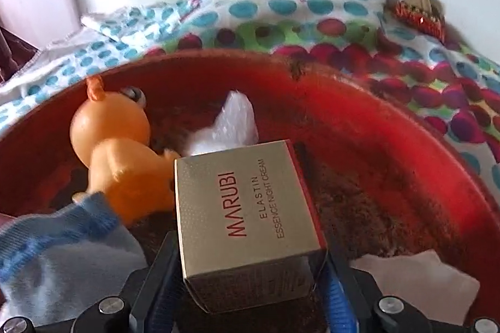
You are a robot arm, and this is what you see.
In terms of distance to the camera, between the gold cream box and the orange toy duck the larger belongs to the orange toy duck.
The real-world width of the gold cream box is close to 0.04 metres.
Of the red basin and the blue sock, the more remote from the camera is the red basin.
